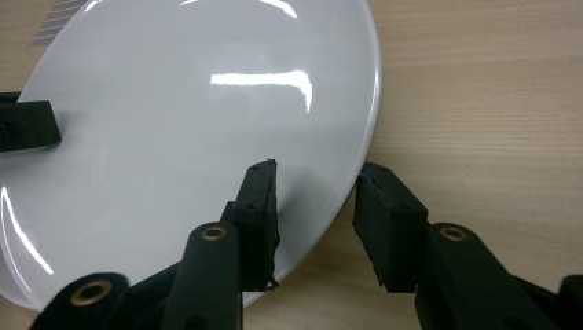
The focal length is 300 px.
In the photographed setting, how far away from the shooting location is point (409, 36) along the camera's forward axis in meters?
0.17

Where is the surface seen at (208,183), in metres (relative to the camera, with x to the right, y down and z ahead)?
(-0.036, 0.008, 0.130)

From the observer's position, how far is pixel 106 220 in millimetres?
141

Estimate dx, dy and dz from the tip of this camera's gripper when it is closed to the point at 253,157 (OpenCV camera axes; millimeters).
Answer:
(-24, -10, 11)

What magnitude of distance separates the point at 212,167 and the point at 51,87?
123 millimetres

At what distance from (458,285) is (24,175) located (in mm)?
201

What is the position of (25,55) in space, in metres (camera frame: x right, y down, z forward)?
(-0.284, -0.117, 0.318)

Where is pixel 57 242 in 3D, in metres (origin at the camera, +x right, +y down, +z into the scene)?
(-0.109, 0.036, 0.138)

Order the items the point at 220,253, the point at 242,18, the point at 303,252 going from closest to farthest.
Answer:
the point at 220,253
the point at 303,252
the point at 242,18

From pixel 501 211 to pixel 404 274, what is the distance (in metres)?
0.08

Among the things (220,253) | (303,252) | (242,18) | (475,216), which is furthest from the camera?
(242,18)

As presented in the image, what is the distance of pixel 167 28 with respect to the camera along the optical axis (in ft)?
0.57

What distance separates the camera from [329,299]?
0.430 ft

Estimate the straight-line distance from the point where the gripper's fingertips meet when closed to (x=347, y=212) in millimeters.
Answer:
36

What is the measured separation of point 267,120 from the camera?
0.416 ft

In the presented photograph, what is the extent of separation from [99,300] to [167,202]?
0.08 m

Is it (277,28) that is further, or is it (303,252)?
(277,28)

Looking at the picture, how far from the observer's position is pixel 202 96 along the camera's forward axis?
15.9 centimetres

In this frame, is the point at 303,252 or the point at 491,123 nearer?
the point at 303,252

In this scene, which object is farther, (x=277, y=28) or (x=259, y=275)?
(x=277, y=28)

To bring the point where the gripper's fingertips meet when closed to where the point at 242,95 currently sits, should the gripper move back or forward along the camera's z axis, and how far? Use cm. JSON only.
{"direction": "forward", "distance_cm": 3.1}

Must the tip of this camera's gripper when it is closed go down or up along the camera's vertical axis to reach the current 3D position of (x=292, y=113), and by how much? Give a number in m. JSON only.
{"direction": "up", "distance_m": 0.027}

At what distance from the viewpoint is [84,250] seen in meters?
0.13

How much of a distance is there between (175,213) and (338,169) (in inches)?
3.00

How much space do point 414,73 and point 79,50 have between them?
0.20 metres

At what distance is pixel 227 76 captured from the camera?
154 mm

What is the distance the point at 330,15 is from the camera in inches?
4.44
